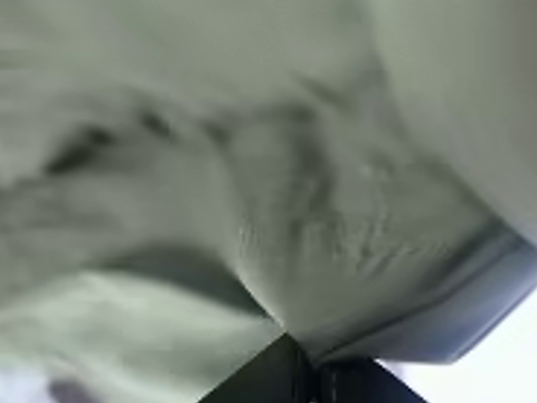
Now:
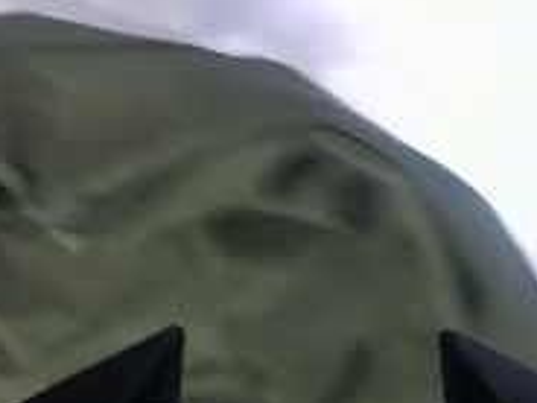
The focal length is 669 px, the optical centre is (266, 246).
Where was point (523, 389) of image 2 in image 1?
on the gripper
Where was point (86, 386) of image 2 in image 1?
on the gripper
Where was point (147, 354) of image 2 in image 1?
on the gripper
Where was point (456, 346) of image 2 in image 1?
on the gripper
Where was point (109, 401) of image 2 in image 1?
on the gripper
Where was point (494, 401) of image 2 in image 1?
on the gripper
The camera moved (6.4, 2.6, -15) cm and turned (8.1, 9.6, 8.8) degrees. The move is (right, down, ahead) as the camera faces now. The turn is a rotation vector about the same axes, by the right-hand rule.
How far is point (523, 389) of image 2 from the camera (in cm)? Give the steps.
In image 1: it moves with the camera, so can't triangulate
Estimated depth ≈ 12.4 cm
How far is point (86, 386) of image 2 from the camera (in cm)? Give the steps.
In image 1: it moves with the camera, so can't triangulate
Estimated depth ≈ 12.5 cm
